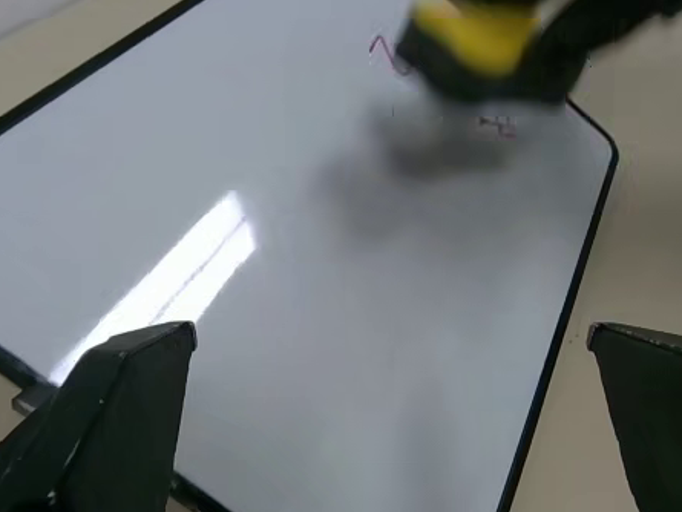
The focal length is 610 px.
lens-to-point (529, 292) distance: 0.24 m
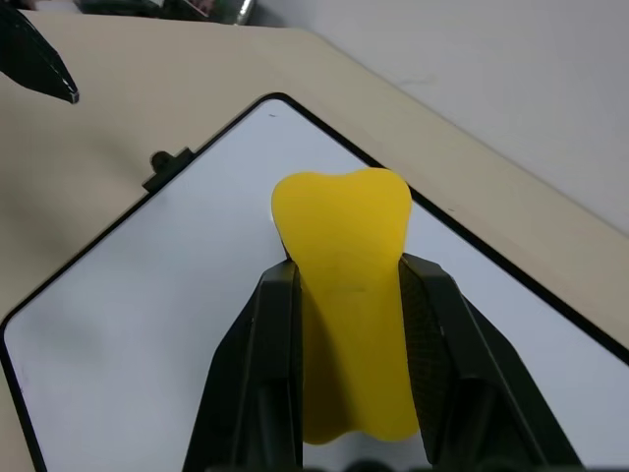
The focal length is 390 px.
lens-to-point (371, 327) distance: 0.10 m
